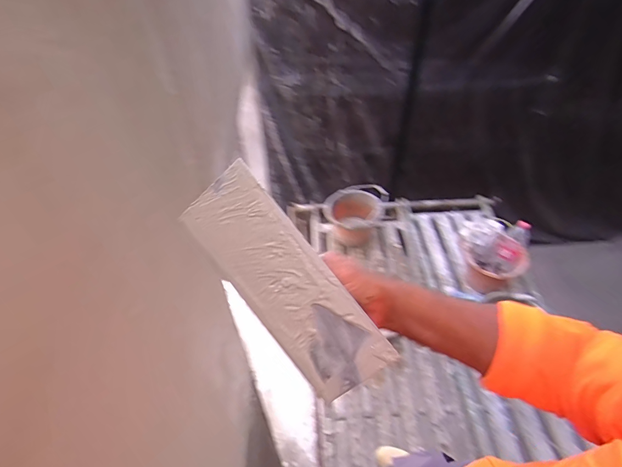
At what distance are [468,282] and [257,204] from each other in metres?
1.55

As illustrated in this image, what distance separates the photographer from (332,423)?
132.6 cm

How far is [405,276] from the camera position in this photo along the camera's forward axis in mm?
1728

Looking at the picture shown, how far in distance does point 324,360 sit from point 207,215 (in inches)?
7.51

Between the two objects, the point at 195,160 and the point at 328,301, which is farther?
the point at 195,160

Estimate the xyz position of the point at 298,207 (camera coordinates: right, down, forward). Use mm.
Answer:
(-70, -149, 2150)

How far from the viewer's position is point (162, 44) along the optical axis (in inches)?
26.29

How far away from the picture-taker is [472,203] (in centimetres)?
208.8

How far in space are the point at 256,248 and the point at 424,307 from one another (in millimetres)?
191

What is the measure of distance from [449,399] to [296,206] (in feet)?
4.16

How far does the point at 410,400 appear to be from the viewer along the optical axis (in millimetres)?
1361

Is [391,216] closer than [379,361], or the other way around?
[379,361]

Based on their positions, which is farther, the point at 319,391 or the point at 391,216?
the point at 391,216

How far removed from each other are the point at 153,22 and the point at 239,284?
510mm

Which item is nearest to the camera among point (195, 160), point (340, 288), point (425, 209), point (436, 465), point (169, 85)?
point (340, 288)

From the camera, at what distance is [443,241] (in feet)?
6.46

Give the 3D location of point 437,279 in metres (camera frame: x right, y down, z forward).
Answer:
(0.617, 0.227, 1.750)

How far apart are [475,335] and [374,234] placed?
1.60 m

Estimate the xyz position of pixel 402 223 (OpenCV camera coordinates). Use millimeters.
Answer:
(515, -55, 2042)

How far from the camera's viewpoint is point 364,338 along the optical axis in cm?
35.9

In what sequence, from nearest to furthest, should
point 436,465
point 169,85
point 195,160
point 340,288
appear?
point 340,288 < point 436,465 < point 169,85 < point 195,160

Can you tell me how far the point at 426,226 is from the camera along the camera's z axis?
2022mm

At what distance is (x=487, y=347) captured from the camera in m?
0.38
